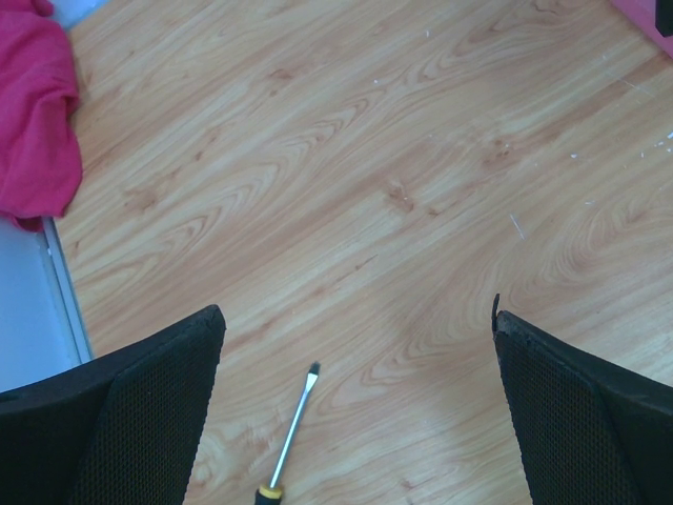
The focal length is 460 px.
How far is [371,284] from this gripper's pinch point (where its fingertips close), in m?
0.222

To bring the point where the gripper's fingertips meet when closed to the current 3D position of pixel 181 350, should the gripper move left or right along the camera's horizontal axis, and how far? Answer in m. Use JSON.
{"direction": "left", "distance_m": 0.045}

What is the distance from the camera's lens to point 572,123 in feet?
1.149

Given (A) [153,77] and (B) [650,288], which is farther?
(A) [153,77]

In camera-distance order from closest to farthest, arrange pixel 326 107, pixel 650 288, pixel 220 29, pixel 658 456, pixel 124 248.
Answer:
pixel 658 456
pixel 650 288
pixel 326 107
pixel 124 248
pixel 220 29

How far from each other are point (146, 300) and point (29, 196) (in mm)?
176

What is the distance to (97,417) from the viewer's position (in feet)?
0.260

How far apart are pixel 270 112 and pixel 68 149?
0.761 feet

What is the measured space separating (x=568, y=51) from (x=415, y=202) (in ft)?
0.583

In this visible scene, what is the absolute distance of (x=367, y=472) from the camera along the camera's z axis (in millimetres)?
335

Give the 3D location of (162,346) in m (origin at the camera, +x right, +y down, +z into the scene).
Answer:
(-0.040, 0.022, 0.106)

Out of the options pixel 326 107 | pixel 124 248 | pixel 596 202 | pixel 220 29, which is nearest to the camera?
pixel 596 202

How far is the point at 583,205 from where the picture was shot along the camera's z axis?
33.3 cm

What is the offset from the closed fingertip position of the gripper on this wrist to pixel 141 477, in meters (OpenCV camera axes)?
(-0.047, 0.026, -0.054)

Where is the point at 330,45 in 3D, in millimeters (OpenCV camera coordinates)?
(-5, -200, 441)

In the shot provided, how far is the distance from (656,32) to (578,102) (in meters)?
0.075

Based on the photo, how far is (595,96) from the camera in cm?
35.0

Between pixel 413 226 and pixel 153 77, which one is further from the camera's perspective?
pixel 153 77

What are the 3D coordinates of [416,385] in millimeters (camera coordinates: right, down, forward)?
(61, 101, 340)

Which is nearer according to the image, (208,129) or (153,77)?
(208,129)

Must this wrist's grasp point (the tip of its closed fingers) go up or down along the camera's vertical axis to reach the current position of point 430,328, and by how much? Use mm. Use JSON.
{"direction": "down", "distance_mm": 39}

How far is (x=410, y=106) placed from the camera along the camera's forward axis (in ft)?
1.305

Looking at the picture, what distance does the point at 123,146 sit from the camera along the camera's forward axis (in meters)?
0.491

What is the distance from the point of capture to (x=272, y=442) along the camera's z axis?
1.194 feet

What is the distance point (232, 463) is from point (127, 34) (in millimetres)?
480

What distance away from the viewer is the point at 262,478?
14.16 inches

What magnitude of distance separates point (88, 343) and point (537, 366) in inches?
17.80
